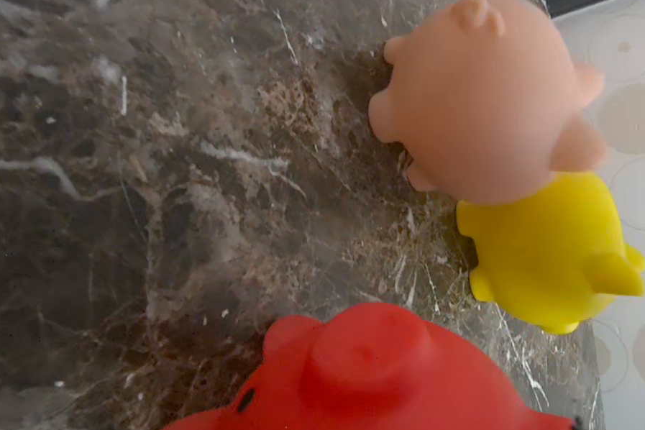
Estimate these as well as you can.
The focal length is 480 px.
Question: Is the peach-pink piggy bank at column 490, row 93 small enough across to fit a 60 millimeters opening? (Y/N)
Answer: N

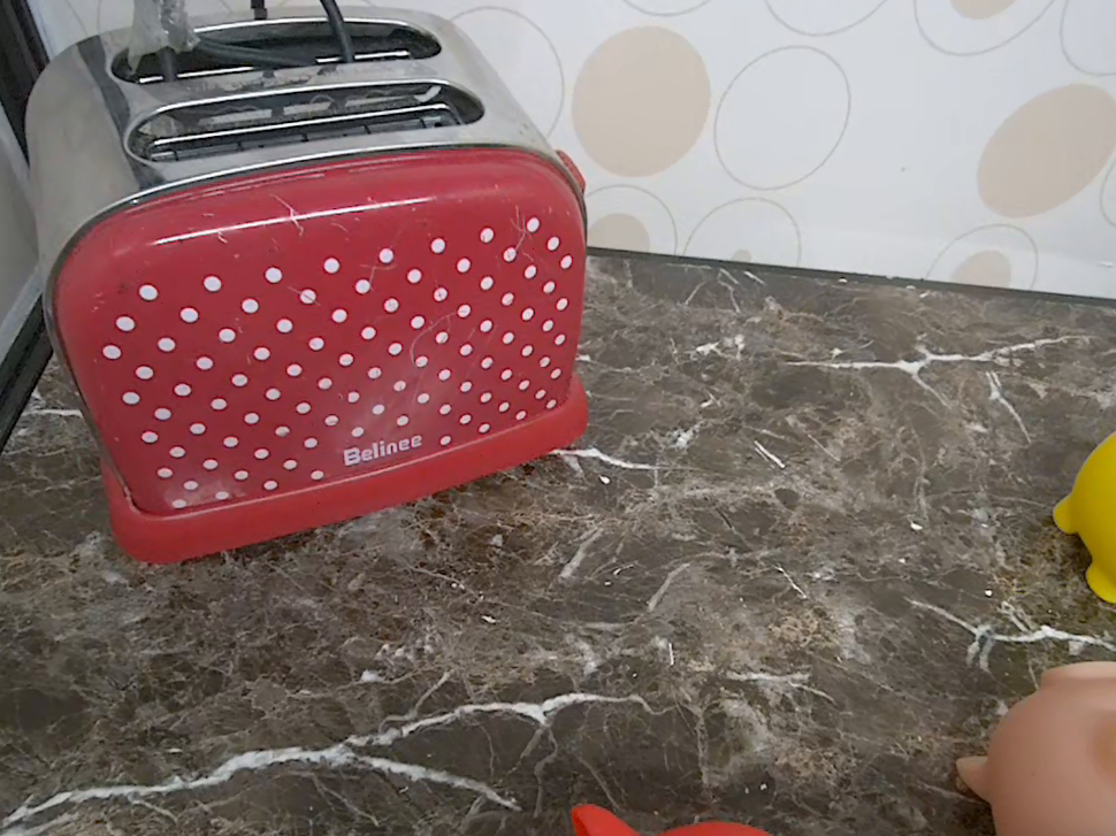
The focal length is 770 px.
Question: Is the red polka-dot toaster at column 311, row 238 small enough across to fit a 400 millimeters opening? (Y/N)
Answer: Y

